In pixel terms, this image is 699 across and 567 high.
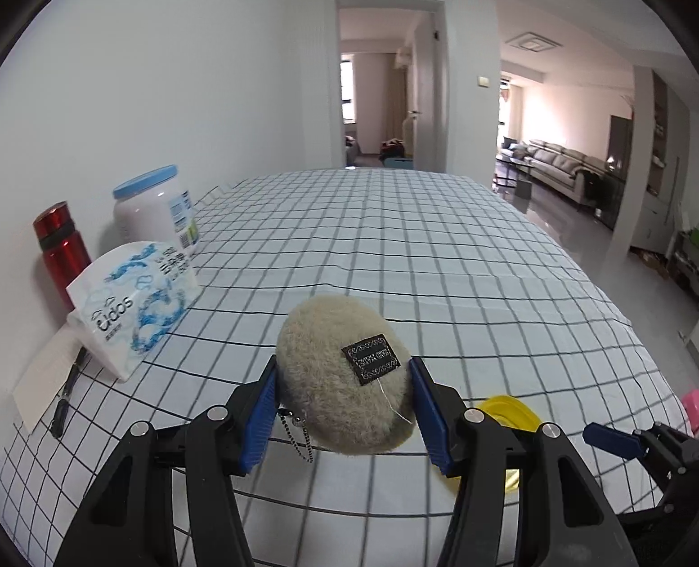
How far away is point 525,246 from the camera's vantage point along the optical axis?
1.397 ft

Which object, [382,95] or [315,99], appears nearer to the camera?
[315,99]

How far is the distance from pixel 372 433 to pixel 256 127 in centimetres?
125.7

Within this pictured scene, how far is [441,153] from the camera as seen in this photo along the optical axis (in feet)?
6.38

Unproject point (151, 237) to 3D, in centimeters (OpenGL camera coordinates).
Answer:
(-30.1, 7.2, -33.9)

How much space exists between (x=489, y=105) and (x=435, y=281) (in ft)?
6.74

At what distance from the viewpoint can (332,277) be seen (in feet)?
1.14

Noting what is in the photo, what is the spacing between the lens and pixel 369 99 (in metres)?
4.79

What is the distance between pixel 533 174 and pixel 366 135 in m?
3.48

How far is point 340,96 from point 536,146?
5303mm

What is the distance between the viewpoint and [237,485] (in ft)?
0.47

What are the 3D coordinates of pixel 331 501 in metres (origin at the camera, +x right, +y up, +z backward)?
(-0.011, -0.143, -0.140)

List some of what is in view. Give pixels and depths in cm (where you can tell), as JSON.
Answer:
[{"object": "blue lid", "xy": [145, 182], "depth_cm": 31.4}, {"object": "paper", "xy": [43, 380]}, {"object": "ring", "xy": [508, 411]}, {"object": "tissue pack", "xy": [130, 300], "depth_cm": 21.5}, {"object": "red bottle", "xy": [60, 247]}, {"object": "beige fuzzy round pouch", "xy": [332, 373], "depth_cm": 9.8}]

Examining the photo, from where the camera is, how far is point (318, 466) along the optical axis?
0.16m

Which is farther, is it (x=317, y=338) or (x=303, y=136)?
(x=303, y=136)

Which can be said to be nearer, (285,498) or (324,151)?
(285,498)

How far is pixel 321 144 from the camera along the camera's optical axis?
1.87 metres

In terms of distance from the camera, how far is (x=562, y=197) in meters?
3.62
